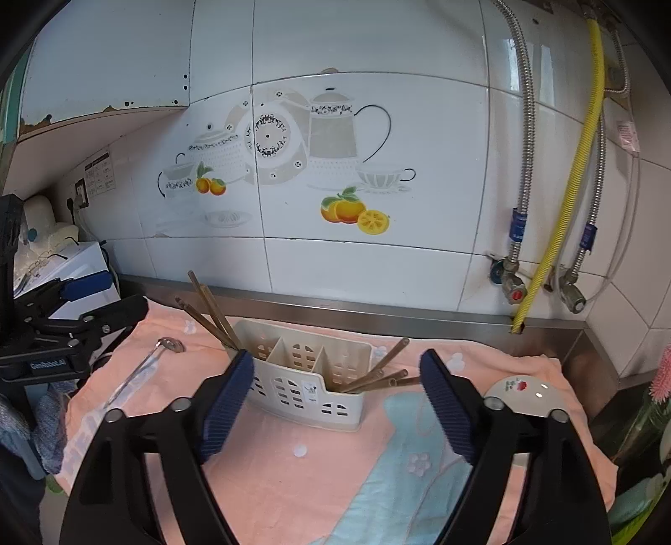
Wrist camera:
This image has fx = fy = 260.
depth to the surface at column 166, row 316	52.2 centimeters
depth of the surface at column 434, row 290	39.6 centimeters
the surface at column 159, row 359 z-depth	43.8 centimeters
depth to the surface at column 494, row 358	38.1 centimeters
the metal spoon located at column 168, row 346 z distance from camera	45.1 centimeters
